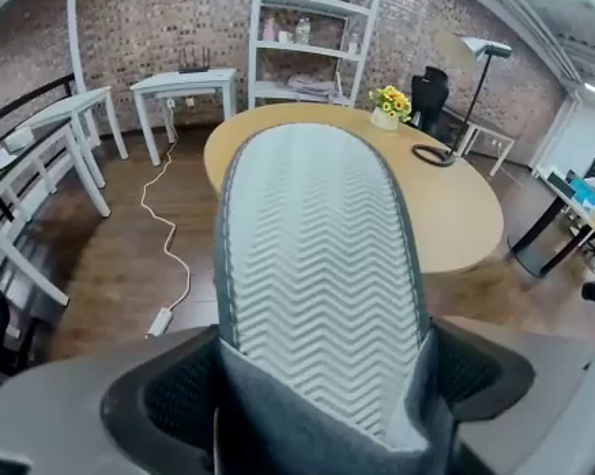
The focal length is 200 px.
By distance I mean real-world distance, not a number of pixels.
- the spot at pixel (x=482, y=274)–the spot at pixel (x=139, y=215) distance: 9.8 feet.
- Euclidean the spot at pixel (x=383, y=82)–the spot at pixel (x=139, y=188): 10.4 feet.
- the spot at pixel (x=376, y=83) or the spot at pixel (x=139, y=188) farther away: The spot at pixel (x=376, y=83).
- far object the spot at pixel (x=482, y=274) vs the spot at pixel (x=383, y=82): The spot at pixel (x=383, y=82).
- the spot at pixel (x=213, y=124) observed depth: 8.8 feet.
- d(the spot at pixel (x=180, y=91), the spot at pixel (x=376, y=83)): 7.8 feet.
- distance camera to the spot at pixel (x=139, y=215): 5.0 feet.
